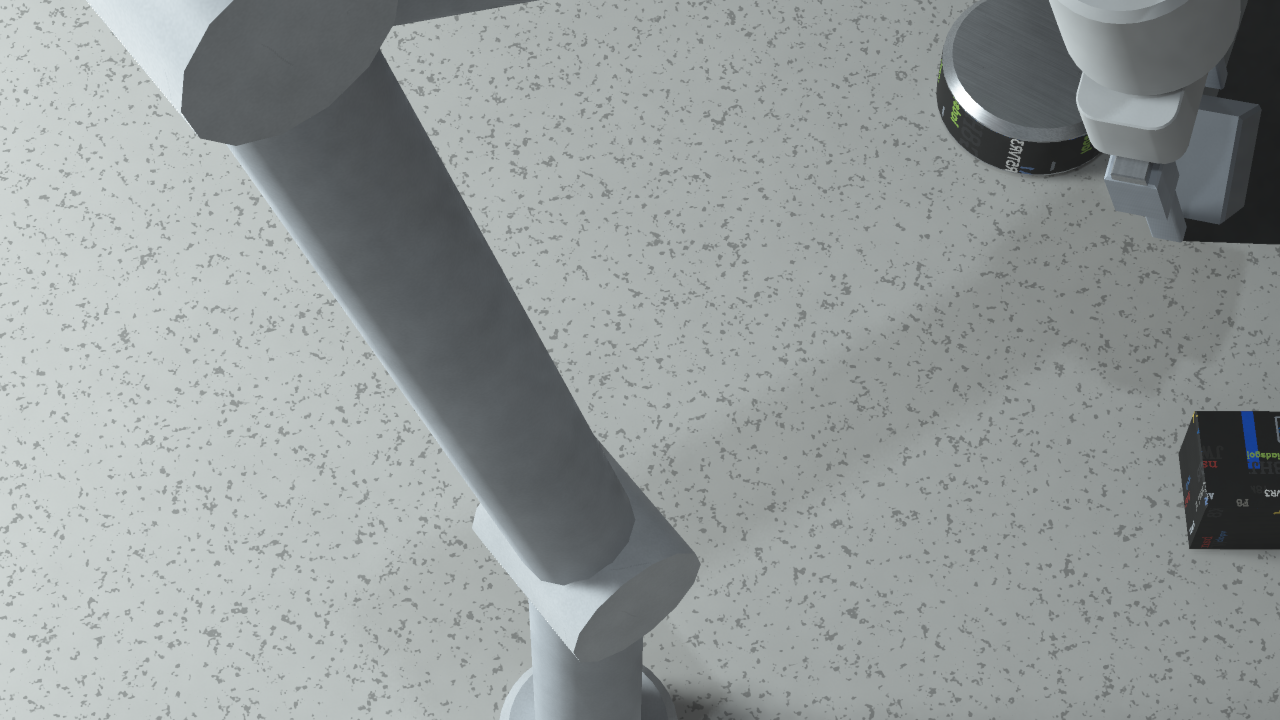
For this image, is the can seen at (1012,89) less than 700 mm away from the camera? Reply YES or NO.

NO

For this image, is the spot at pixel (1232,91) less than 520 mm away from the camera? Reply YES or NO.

NO

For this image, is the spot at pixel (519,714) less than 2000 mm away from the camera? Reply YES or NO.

YES

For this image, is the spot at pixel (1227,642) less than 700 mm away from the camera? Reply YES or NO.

NO

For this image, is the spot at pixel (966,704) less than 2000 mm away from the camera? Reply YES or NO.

YES

